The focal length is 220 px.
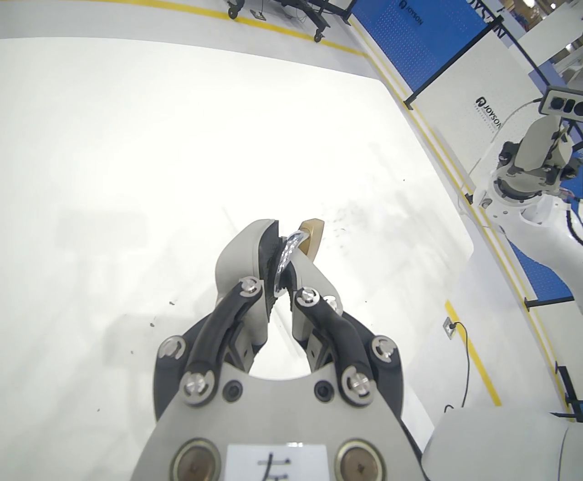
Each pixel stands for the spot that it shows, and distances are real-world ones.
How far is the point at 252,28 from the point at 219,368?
96.14 inches

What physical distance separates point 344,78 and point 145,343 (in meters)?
0.667

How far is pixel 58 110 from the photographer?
0.203 m

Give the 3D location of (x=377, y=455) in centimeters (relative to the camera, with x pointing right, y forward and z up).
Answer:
(2.2, 4.8, -5.0)

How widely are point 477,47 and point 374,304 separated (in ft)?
11.370

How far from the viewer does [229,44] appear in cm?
149.0

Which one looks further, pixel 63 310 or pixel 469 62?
pixel 469 62

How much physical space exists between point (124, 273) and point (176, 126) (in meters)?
0.185

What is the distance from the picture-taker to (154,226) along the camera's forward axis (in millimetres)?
217

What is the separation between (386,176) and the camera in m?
0.477

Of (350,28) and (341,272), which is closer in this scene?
(341,272)

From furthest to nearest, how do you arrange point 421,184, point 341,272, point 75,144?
point 421,184 → point 341,272 → point 75,144

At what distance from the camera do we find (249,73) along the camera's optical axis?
364 millimetres

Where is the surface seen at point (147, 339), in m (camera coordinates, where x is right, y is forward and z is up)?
(-0.121, 0.186, -0.086)

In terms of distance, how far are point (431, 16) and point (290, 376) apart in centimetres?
389.2

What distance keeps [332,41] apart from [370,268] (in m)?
3.115

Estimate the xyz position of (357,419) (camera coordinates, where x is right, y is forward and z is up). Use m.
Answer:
(0.019, 0.054, -0.046)

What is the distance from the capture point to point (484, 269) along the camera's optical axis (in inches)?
87.69

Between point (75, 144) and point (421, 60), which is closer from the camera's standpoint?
point (75, 144)

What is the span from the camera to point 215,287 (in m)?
0.228

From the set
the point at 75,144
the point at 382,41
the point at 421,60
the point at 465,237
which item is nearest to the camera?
the point at 75,144

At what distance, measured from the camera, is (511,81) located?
2.012 metres

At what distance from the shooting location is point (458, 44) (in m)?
2.225
